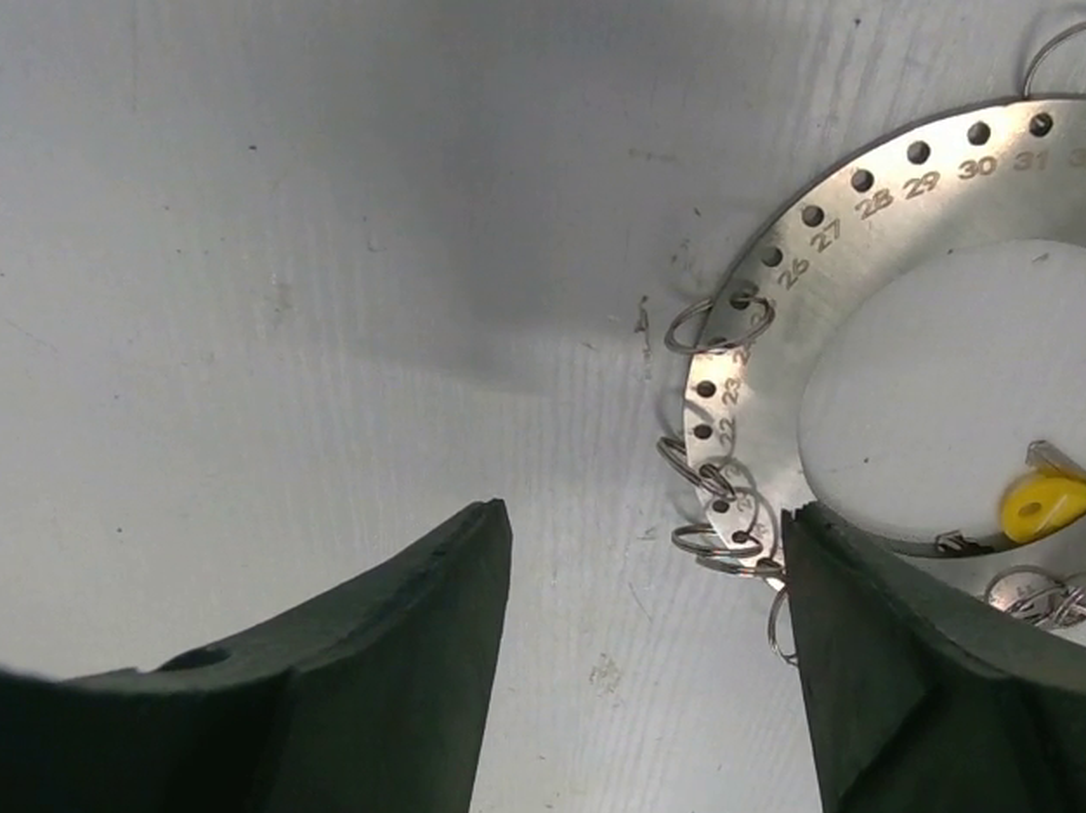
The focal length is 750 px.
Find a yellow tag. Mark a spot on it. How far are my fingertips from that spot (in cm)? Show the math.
Where the fingertips would meet: at (645, 512), depth ≈ 14.9 cm
Yellow tag: at (1046, 501), depth ≈ 19.0 cm
Forward = object depth - fingertip depth = 19.0 - 14.9 = 4.1 cm
Right of the fingertips ≈ 10.2 cm
Down from the fingertips ≈ 0.2 cm
Straight-line distance = √(forward² + right² + down²) = √(4.1² + 10.2² + 0.2²) = 11.0 cm
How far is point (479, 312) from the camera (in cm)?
16.4
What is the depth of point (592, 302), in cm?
16.3
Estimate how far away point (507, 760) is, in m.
0.253
